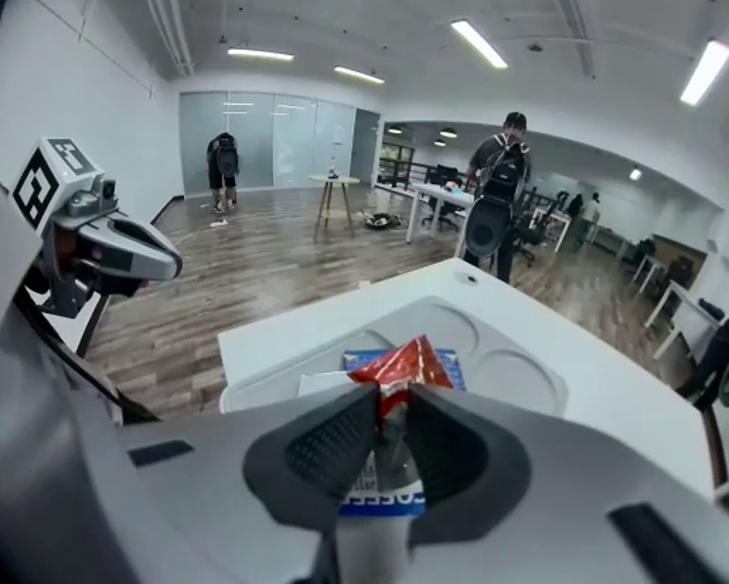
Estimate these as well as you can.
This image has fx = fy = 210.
Question: how far away is the grey tray at pixel (524,370) from the camera in this shot
Options: 0.17 m | 0.27 m | 0.10 m | 0.06 m
Answer: 0.17 m

Question: Tell me how far into the scene the spot at pixel (367,224) sits, measured from the camera.
Options: 3.11 m | 2.09 m
Answer: 3.11 m

Question: quick check: the spot at pixel (428,329) or the spot at pixel (406,80) closer to cam?
Options: the spot at pixel (406,80) | the spot at pixel (428,329)
Answer: the spot at pixel (428,329)

Question: How much further away from here is the spot at pixel (248,104) than the spot at pixel (474,291)?
Options: 4.53 m | 3.06 m
Answer: 3.06 m

